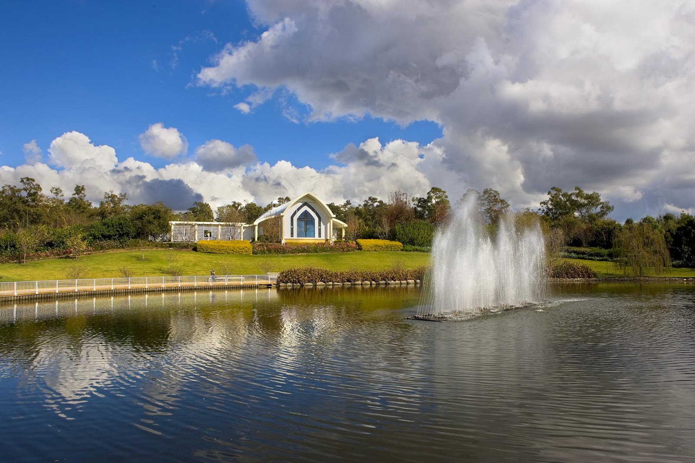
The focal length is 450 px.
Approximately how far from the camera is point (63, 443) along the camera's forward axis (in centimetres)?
729

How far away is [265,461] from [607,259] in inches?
2348

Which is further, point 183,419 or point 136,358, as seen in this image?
point 136,358

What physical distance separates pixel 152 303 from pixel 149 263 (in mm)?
18532

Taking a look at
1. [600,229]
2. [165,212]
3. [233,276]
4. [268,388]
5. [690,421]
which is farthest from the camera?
[600,229]

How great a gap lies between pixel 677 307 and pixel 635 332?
30.6 feet

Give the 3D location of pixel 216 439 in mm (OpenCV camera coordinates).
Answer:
(-2114, 3350, 7270)

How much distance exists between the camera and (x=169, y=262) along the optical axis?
4272 cm

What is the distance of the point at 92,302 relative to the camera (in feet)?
86.7

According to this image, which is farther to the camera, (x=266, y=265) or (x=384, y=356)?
(x=266, y=265)

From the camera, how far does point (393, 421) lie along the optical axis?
785 centimetres

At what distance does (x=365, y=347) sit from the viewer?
1358 centimetres

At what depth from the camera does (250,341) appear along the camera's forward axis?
14.9 m

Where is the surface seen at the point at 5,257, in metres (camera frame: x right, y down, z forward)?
(-30.24, 2.33, 40.00)

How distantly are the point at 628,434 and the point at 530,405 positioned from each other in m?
1.70

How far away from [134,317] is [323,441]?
16.6 metres

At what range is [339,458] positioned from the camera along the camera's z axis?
6.54m

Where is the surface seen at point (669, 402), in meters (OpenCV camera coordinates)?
(6.05, 3.22, 8.50)

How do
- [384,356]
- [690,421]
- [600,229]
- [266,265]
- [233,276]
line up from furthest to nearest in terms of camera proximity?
[600,229], [266,265], [233,276], [384,356], [690,421]

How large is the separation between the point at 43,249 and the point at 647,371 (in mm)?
48559

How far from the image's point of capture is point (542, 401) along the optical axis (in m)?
8.64

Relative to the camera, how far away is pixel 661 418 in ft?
25.4

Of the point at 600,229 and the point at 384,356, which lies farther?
the point at 600,229
